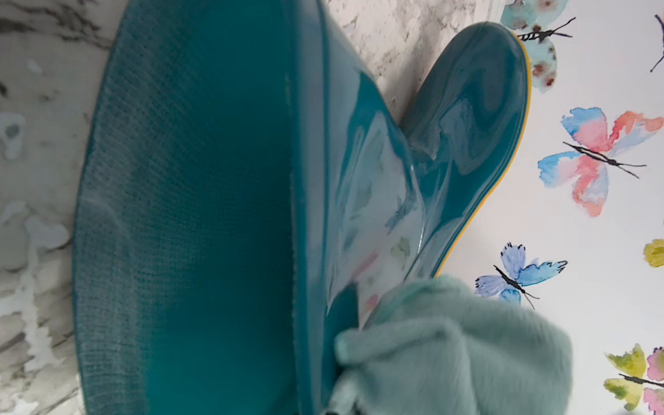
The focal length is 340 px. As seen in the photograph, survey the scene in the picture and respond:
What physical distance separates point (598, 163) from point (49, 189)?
2.266 feet

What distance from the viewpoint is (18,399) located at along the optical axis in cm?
9.0

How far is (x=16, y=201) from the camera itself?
0.080m

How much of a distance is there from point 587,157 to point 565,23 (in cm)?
19.8

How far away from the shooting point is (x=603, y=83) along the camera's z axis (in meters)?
0.568

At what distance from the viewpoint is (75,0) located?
0.082m

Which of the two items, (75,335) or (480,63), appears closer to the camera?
(75,335)

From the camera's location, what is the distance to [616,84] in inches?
22.11

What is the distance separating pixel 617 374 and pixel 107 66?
2.478 feet

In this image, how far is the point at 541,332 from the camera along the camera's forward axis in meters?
0.144

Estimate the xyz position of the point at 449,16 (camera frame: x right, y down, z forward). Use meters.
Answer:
(0.109, -0.168, 0.347)

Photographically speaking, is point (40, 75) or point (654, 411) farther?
point (654, 411)

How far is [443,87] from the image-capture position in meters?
0.278

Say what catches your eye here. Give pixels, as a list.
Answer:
- pale aqua cloth (463, 387)
- teal boot (213, 218)

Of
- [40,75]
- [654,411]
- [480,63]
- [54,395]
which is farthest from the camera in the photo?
[654,411]

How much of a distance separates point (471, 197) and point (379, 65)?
0.396 ft

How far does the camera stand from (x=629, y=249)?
559 millimetres

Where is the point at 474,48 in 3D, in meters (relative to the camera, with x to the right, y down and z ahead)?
(0.102, -0.107, 0.268)
